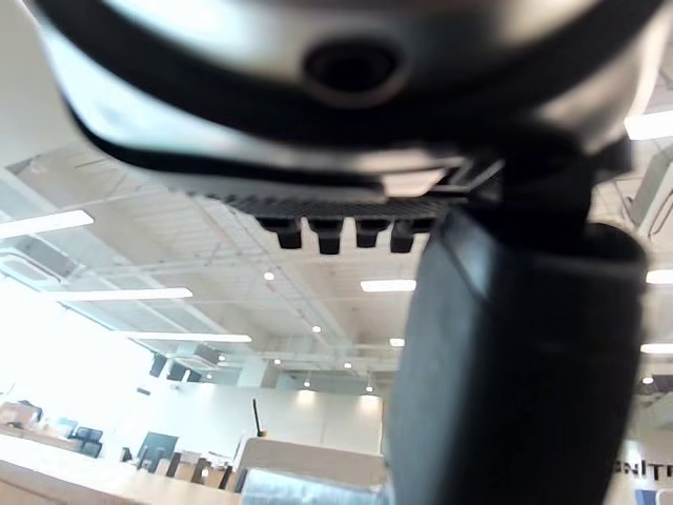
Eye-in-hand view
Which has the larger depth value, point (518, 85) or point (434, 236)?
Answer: point (434, 236)
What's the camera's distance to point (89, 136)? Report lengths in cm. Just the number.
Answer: 5.5
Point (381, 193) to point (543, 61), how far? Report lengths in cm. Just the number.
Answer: 3.2
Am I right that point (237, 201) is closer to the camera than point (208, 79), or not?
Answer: no
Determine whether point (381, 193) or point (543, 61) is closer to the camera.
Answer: point (543, 61)
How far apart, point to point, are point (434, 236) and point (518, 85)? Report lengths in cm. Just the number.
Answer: 3.0
